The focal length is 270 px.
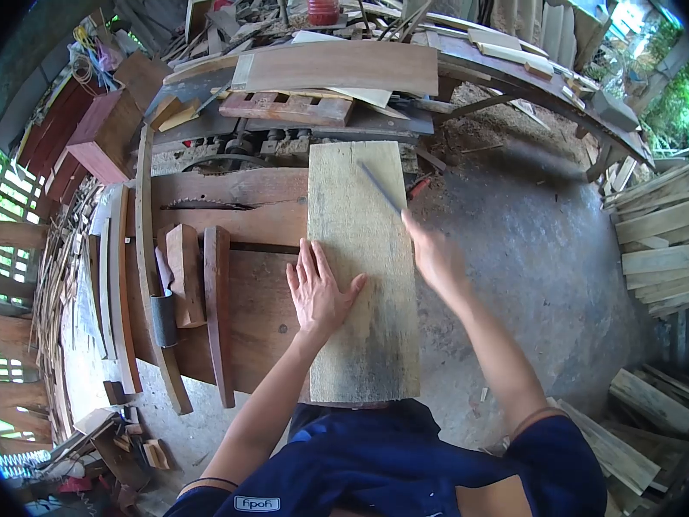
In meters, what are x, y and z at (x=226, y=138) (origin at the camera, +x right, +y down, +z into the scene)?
(-0.354, -0.358, 0.677)

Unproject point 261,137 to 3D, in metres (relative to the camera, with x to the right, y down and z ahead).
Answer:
(-0.245, -0.357, 0.701)

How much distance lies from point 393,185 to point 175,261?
1.510 feet

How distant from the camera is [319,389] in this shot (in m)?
0.422

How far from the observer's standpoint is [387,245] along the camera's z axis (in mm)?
472

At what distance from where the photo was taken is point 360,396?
41.2 cm

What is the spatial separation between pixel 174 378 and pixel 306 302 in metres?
0.334

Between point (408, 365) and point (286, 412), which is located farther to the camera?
point (408, 365)

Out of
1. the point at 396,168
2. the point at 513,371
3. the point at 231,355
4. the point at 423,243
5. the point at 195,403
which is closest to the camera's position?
the point at 513,371

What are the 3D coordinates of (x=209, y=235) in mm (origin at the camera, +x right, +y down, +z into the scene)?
(-260, -45, 464)

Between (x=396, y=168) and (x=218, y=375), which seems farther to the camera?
(x=396, y=168)

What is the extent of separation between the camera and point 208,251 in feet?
1.498

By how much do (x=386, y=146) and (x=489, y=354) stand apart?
44.4 cm

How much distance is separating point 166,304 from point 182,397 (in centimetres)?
19.9

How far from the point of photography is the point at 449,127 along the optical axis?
56.98 inches

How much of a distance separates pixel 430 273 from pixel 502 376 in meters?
0.194

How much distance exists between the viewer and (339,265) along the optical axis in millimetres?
467

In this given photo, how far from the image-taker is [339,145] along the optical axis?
0.532m

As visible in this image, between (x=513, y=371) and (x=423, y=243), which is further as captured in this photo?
(x=423, y=243)

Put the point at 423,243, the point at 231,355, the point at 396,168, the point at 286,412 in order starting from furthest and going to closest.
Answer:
the point at 396,168, the point at 231,355, the point at 423,243, the point at 286,412

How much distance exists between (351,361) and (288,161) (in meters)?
0.543

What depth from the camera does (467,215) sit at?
1.375 meters

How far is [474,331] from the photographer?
34.1 centimetres
